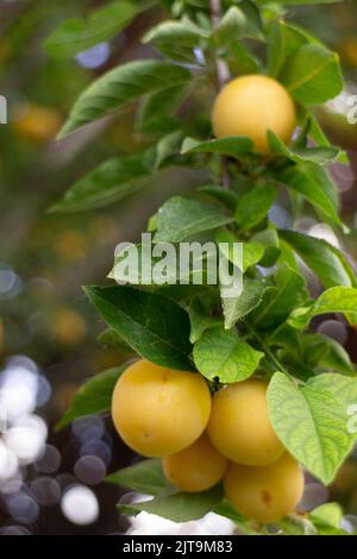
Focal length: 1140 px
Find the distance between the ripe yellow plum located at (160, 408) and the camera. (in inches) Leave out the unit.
13.4

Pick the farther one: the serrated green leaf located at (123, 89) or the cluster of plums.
serrated green leaf

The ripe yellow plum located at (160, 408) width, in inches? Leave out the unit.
1.1

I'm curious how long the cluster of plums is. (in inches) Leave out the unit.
2.6

